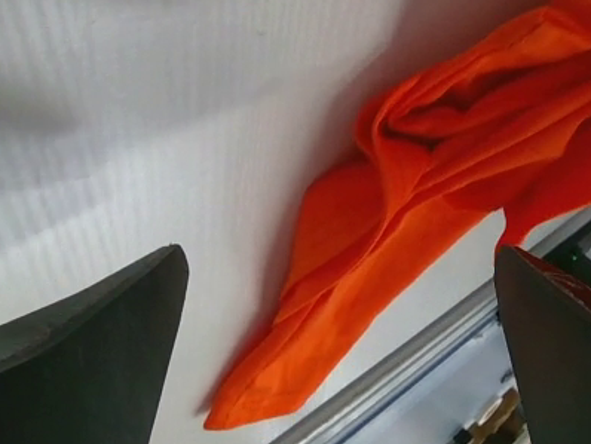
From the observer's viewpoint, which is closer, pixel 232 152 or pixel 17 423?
pixel 17 423

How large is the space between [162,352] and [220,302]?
10.7cm

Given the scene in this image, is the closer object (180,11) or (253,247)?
(180,11)

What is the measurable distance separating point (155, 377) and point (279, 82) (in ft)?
0.314

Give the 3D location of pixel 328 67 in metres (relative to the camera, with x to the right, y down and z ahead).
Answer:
(0.011, -0.051, 0.191)

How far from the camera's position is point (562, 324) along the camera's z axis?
0.334ft

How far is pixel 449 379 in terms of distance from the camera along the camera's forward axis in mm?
635

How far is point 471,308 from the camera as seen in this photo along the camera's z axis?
527mm

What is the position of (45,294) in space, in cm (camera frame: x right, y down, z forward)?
(-7.3, 2.1, 17.8)

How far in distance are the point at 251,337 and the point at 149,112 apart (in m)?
0.150

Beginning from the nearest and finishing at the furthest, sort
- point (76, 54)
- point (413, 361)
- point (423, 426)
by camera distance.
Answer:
point (76, 54) → point (413, 361) → point (423, 426)

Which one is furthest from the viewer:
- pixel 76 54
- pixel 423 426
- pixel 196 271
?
pixel 423 426

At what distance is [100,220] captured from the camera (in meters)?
0.173

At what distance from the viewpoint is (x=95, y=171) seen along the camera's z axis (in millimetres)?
160

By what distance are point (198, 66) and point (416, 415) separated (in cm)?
57.0

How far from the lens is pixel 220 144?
183mm

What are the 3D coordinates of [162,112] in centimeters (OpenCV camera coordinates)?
(-3.6, -3.0, 16.1)

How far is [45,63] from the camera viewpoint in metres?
0.131

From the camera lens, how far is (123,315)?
0.113 meters

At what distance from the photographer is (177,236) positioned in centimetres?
19.9

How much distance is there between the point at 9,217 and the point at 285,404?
21.0 cm

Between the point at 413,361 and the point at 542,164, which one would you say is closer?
the point at 542,164

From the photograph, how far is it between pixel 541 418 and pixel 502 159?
0.395ft
